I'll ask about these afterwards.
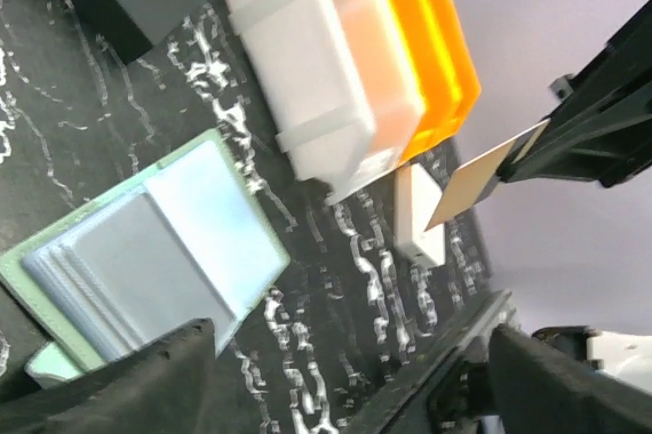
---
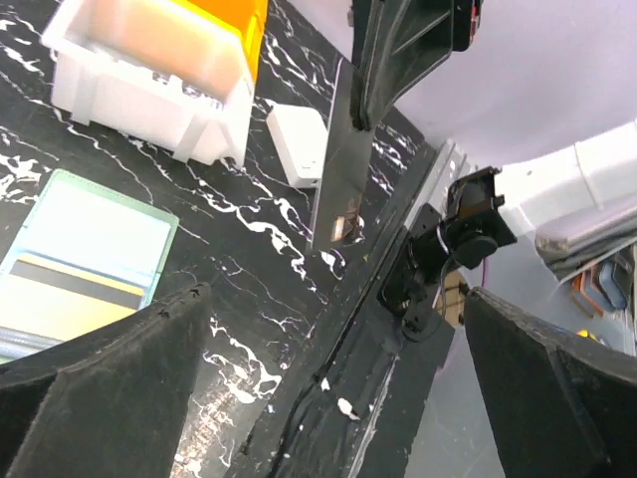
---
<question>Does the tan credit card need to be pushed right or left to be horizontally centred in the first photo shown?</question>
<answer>Left</answer>
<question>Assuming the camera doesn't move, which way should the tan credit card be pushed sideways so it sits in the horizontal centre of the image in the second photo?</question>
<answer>Right</answer>
